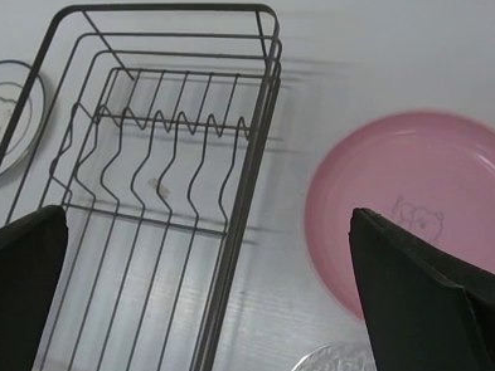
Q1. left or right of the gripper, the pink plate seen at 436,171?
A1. Right

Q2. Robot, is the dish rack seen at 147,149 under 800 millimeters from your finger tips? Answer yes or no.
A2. Yes

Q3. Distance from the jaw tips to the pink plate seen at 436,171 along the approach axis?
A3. 0.19 meters

